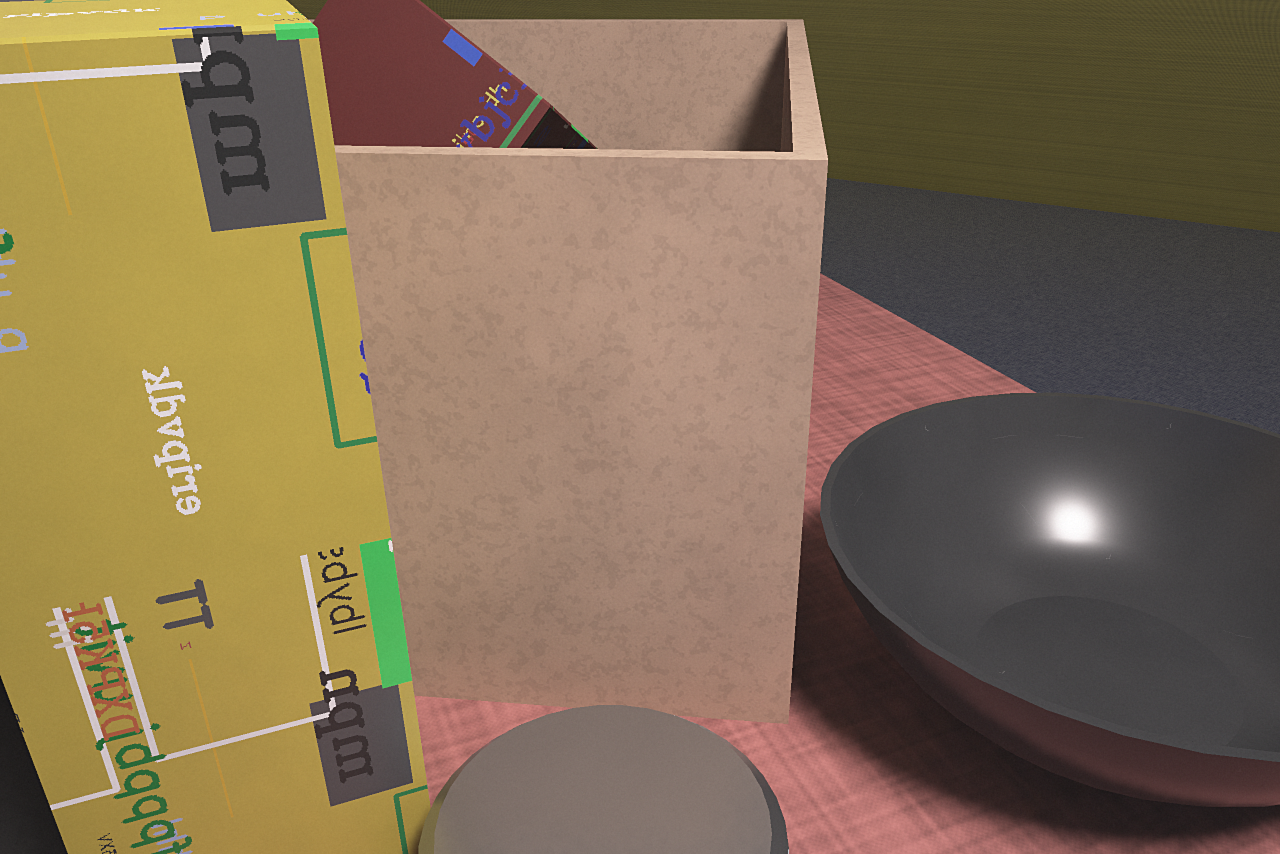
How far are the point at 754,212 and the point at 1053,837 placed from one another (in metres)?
0.183

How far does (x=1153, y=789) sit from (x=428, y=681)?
20.4 cm

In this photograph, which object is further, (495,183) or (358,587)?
(495,183)

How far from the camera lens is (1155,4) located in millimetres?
2872

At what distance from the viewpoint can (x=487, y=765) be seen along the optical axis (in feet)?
0.830

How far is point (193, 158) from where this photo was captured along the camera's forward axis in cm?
17.2

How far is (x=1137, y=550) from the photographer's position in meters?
0.369

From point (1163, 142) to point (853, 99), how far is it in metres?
0.949

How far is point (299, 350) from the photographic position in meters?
0.192

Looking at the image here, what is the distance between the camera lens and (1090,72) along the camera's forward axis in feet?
9.914

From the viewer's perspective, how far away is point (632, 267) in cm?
25.3

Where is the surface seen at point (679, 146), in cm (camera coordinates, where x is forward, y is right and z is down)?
(52.8, 2.0, -14.3)

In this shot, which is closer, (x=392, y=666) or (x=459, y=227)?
(x=392, y=666)

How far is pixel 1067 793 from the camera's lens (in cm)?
28.8

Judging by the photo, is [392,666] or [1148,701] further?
[1148,701]

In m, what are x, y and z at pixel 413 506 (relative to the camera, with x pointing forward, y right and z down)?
(0.294, -0.064, 0.023)

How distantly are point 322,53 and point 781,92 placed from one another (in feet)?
0.879
